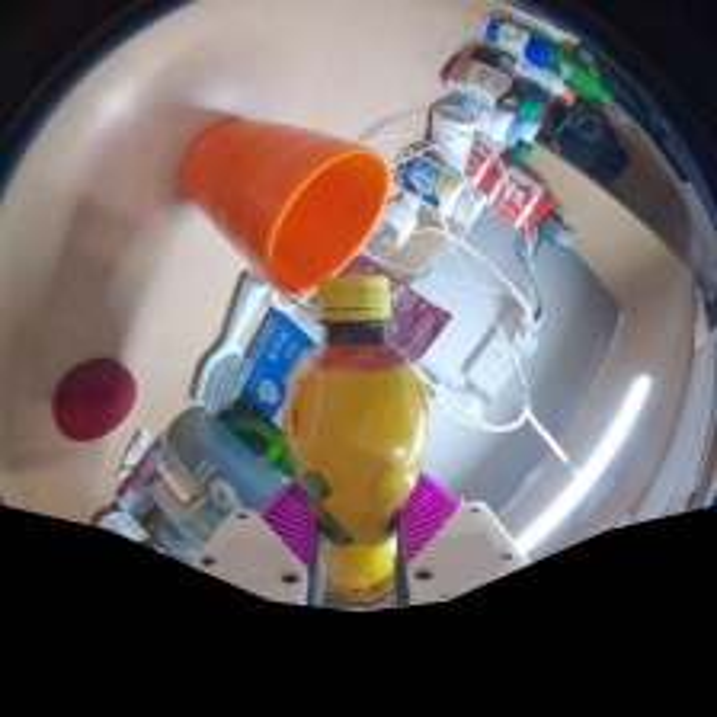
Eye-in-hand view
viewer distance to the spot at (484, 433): 49.3 cm
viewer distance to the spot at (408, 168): 27.0 cm
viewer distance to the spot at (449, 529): 7.9 cm
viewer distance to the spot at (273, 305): 29.6 cm
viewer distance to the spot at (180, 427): 27.5 cm
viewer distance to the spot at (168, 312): 18.0 cm
